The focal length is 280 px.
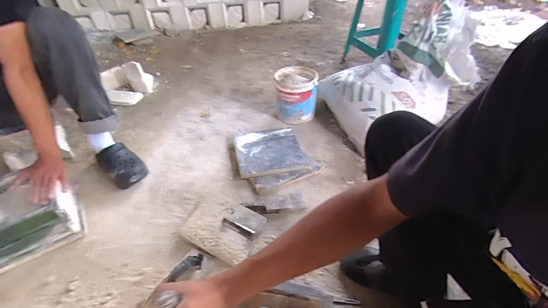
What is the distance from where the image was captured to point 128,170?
35.85 inches

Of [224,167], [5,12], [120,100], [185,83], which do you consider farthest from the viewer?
[185,83]

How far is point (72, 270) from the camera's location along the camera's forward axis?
2.428ft

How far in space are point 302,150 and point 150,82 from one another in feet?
2.867

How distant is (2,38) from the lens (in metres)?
0.665

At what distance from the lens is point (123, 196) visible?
0.911 metres

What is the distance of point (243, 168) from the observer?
0.981 metres

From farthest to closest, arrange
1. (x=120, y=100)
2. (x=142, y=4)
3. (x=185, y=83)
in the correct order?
(x=142, y=4), (x=185, y=83), (x=120, y=100)

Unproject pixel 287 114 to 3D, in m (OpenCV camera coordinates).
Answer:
(0.055, -0.167, 1.197)

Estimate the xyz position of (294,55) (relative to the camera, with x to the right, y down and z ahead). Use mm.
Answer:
(128, -613, 1762)

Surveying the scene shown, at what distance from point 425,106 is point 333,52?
986 millimetres

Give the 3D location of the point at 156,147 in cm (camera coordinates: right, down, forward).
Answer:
(-45.0, -2.5, 108.4)

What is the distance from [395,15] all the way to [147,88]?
1.331 metres

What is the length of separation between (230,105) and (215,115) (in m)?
0.109

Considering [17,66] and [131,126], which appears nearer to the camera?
[17,66]

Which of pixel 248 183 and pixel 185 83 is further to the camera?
pixel 185 83

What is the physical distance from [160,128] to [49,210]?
0.536 metres

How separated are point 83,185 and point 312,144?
826 millimetres

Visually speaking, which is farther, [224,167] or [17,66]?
[224,167]

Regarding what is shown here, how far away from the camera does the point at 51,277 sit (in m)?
0.725

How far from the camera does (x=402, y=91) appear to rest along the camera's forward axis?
3.474 feet

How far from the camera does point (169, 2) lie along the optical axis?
186.3cm

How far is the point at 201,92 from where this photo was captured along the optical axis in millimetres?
1443
